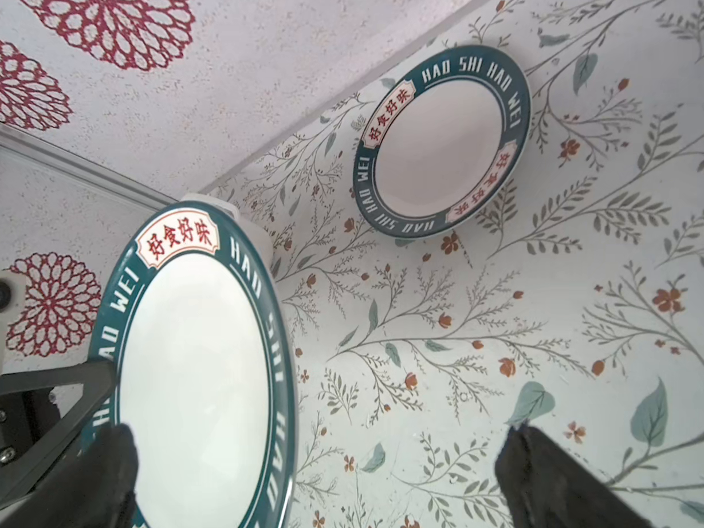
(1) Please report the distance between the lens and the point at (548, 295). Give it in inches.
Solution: approx. 11 in
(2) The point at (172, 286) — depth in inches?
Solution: approx. 8 in
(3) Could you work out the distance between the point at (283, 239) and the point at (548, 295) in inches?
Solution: approx. 13 in
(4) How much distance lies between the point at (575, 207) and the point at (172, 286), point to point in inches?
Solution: approx. 10 in
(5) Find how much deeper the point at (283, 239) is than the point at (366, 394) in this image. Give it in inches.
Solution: approx. 6 in
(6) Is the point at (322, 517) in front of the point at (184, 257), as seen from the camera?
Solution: no
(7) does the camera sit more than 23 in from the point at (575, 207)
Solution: no
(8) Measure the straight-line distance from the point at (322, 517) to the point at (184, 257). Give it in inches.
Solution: approx. 10 in
